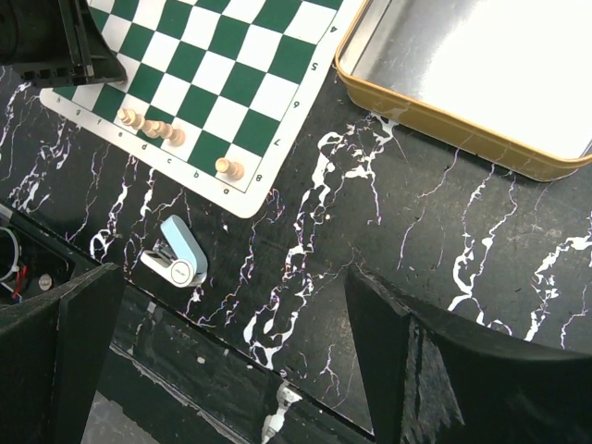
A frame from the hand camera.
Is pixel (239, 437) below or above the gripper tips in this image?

below

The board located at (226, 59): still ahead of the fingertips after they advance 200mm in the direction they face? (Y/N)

Y

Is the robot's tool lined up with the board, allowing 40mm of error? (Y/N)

N

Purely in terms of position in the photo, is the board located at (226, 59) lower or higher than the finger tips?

higher

